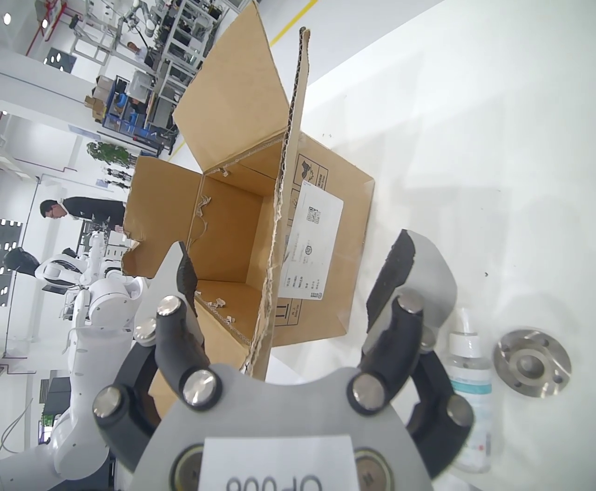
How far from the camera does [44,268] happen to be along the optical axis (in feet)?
5.120

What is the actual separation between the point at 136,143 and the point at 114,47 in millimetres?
1884

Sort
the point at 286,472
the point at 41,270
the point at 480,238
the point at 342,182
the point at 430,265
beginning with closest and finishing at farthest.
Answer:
the point at 286,472, the point at 430,265, the point at 480,238, the point at 342,182, the point at 41,270

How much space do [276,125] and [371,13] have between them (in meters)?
1.586

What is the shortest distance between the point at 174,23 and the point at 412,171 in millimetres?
5288

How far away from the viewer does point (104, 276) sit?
71.65 inches

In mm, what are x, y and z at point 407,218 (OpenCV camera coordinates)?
(150, -25, 281)

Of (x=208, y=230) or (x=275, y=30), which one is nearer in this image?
(x=208, y=230)

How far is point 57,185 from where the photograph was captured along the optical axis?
16.909 feet

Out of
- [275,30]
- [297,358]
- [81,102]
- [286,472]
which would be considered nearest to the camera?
[286,472]

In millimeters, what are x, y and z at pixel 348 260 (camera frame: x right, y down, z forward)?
(80, 31, 304)

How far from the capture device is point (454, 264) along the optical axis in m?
0.233

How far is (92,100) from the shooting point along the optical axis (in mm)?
4446

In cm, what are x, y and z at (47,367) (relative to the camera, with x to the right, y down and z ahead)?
(-547.1, 292.8, 459.5)

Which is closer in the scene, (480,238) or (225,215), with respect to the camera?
(480,238)

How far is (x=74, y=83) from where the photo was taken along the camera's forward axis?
433.9cm

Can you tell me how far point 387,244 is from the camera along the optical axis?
0.297m

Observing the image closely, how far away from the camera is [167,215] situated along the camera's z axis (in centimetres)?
43.6

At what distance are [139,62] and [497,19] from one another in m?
6.134

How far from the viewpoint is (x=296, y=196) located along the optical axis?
0.232 meters

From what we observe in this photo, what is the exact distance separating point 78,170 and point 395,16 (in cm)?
715.4

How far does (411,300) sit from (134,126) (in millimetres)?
6175

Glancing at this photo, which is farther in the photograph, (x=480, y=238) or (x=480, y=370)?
(x=480, y=238)
